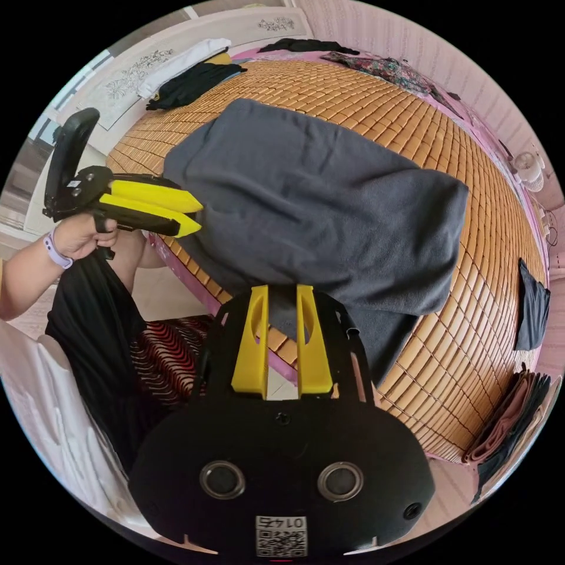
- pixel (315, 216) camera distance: 17 centimetres
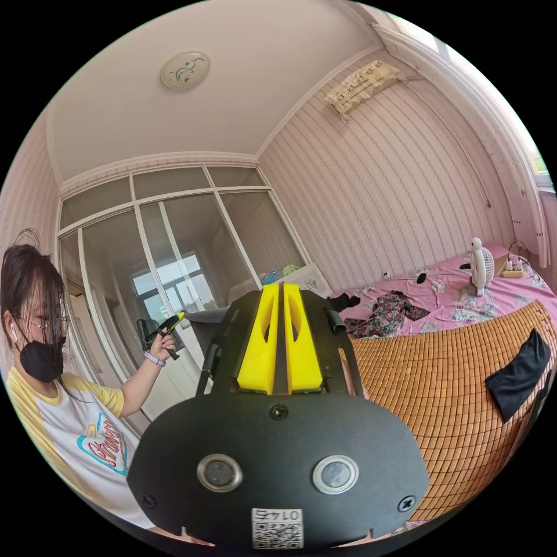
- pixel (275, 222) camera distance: 235 centimetres
